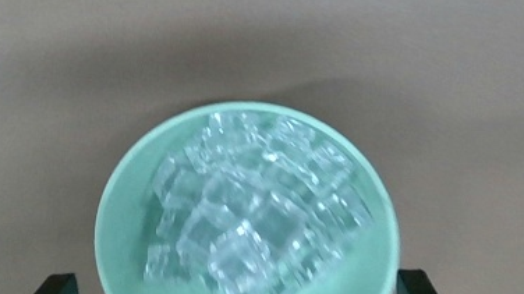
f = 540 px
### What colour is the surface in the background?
Greyish brown

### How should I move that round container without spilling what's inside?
Keep it level and lift it slowly, since it's filled with loose pieces.

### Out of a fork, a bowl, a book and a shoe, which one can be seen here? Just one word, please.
Bowl

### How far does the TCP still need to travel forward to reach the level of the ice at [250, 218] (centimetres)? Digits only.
9.6

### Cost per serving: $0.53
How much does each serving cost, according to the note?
Each serving costs $0.53.

